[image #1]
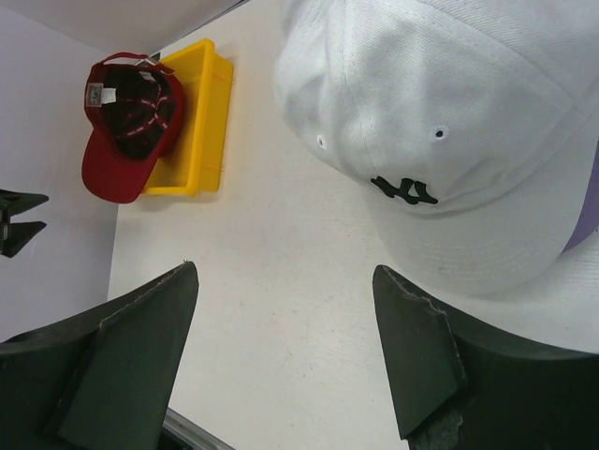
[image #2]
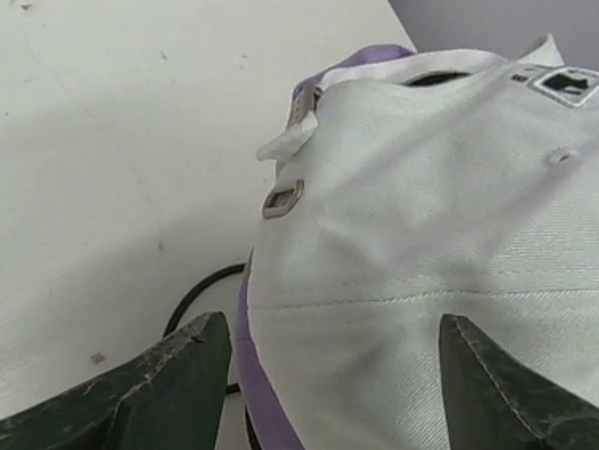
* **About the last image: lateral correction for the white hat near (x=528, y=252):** right
